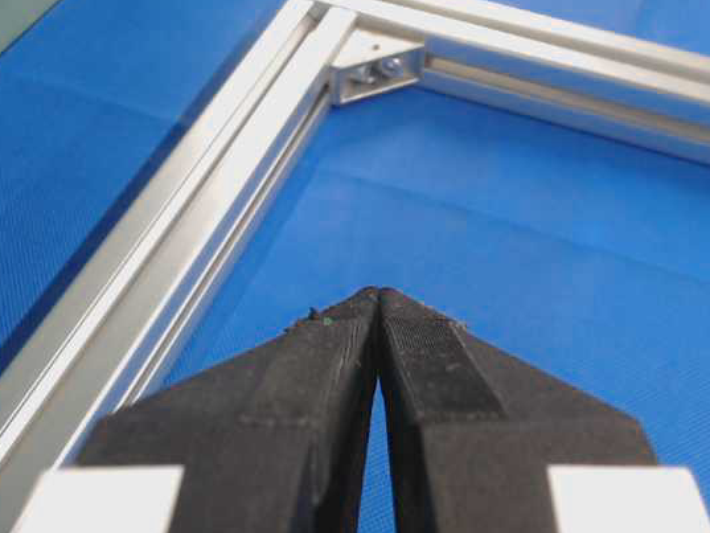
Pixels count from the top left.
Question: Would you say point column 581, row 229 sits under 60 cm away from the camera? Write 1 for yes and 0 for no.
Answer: 1

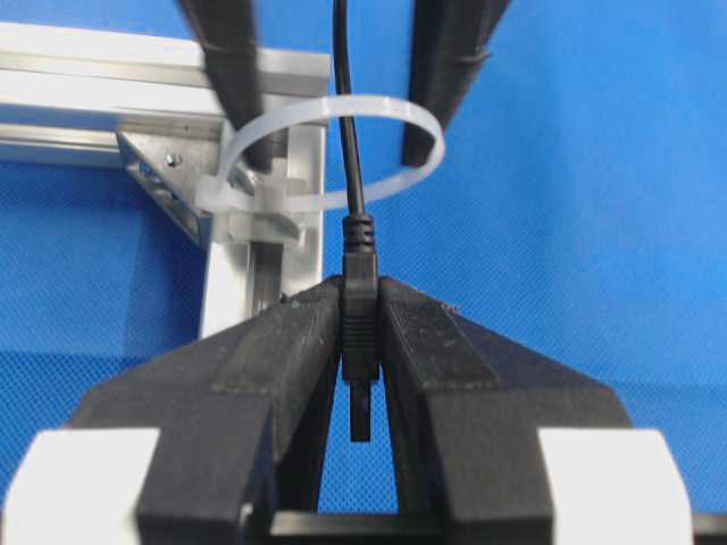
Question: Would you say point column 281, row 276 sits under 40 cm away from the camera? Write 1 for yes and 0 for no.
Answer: 1

